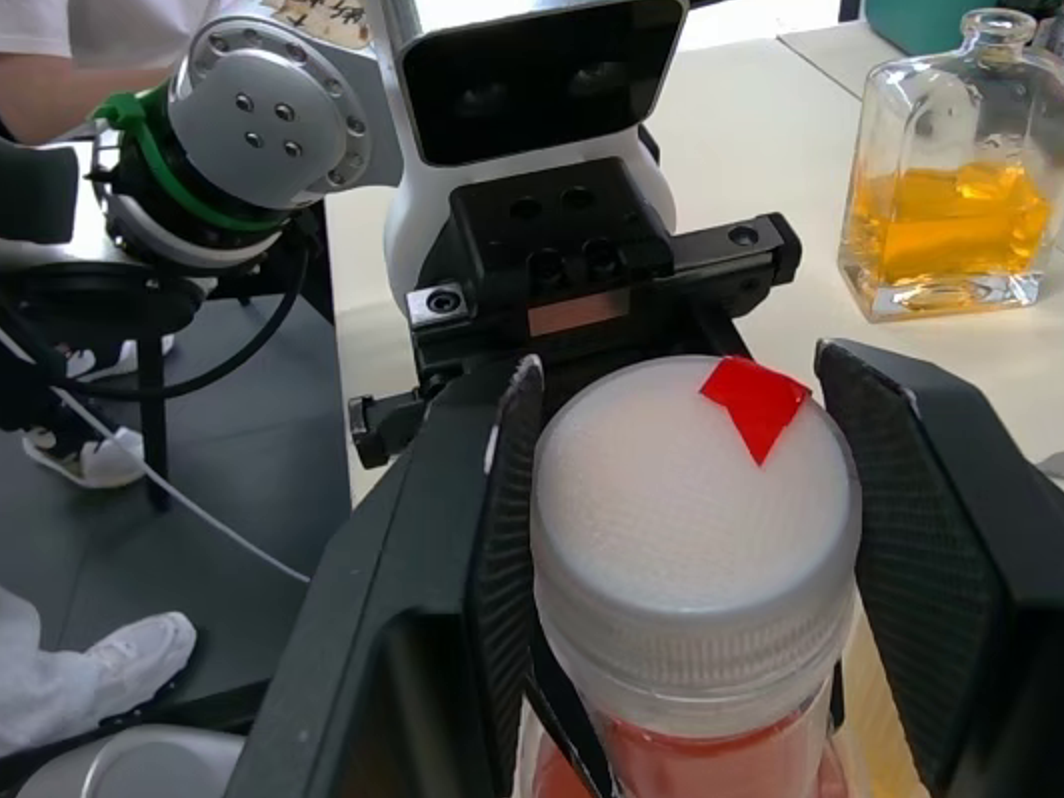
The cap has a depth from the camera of 3.2 inches.
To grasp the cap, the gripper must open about 1.3 inches.
